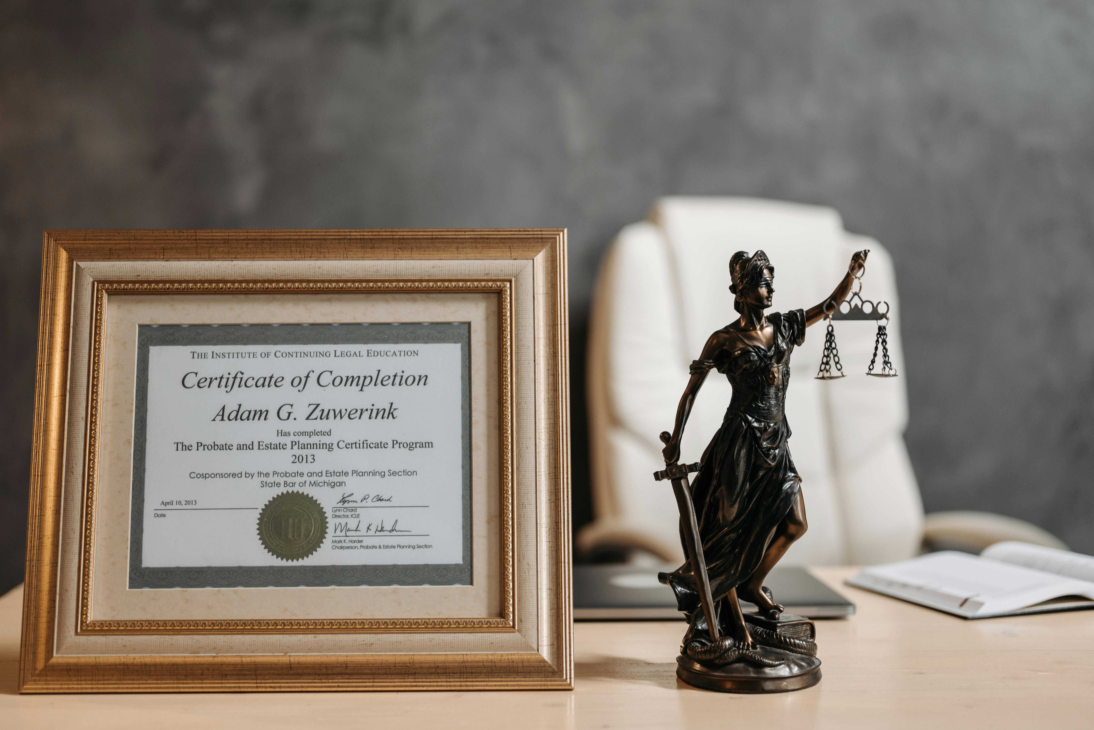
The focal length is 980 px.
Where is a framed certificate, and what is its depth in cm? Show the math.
Position in the image: (300, 461)
Opposite edges: (33, 483), (567, 444)
Apparent size = √((567 − 33)² + (483 − 444)²) = 535 px
True size ≈ 42.8 cm
Depth = focal length × true size / apparent size = 980 × 42.8 / 535 = 78.4 cm
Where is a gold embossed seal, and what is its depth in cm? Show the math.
Position in the image: (292, 526)
Opposite edges: (266, 548), (319, 504)
Apparent size = √((319 − 266)² + (548 − 504)²) = 69 px
True size ≈ 5.5 cm
Depth = focal length × true size / apparent size = 980 × 5.5 / 69 = 78.1 cm
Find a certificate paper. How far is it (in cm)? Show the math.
Position in the image: (300, 457)
Opposite edges: (136, 463), (467, 447)
Apparent size = √((467 − 136)² + (463 − 447)²) = 331 px
True size ≈ 26.8 cm
Depth = focal length × true size / apparent size = 980 × 26.8 / 331 = 79.3 cm
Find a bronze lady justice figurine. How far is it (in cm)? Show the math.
Position in the image: (747, 494)
Opposite edges: (737, 691), (760, 251)
Apparent size = √((760 − 737)² + (691 − 251)²) = 441 px
True size ≈ 34.8 cm
Depth = focal length × true size / apparent size = 980 × 34.8 / 441 = 77.3 cm
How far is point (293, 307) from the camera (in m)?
0.808
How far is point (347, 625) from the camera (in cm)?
76.1
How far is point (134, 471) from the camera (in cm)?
78.3
